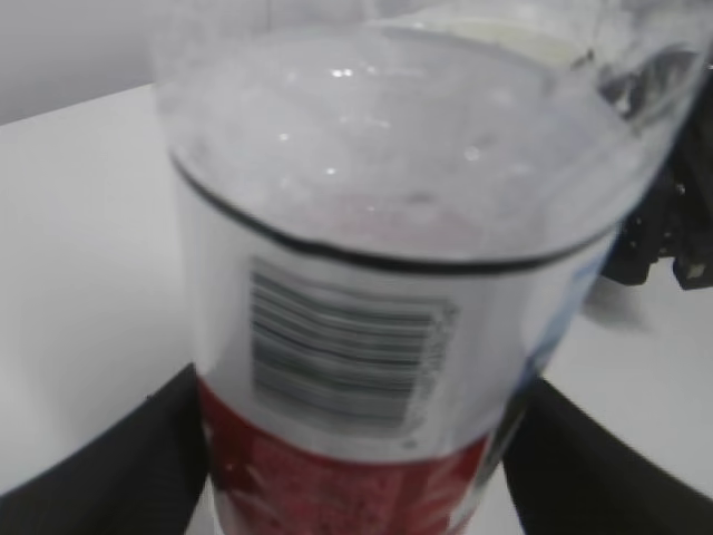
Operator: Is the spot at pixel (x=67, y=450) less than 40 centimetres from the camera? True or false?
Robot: True
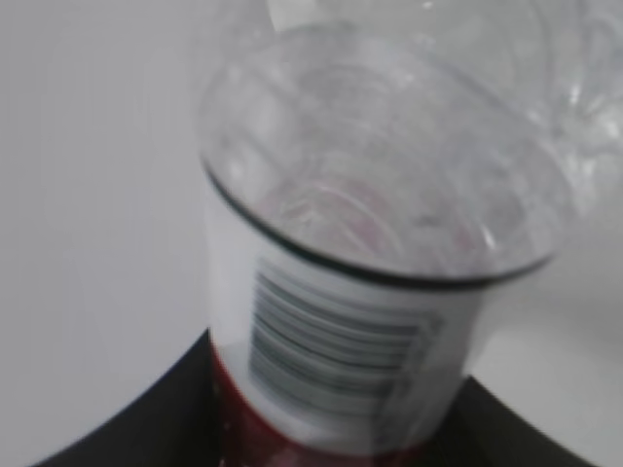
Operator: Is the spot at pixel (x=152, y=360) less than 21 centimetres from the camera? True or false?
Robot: False
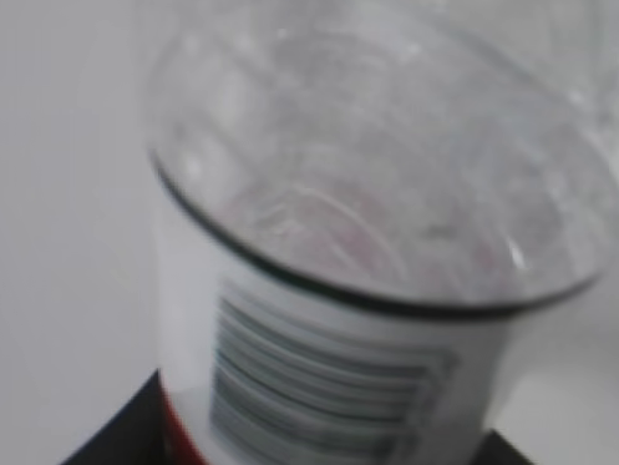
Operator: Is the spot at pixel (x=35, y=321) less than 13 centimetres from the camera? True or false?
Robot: False
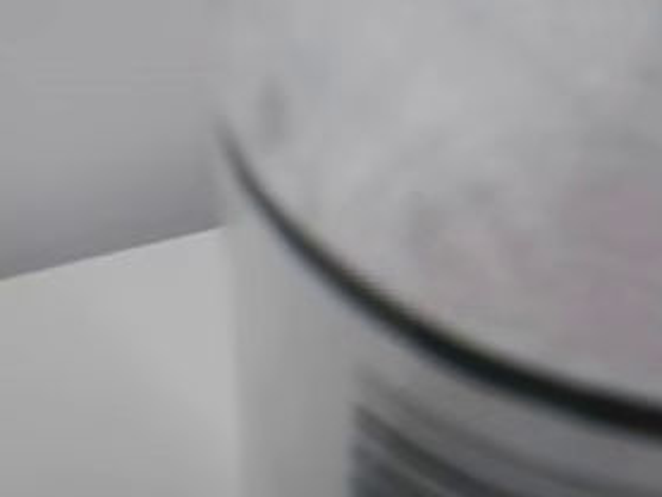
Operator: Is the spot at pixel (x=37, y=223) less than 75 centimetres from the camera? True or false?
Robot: True
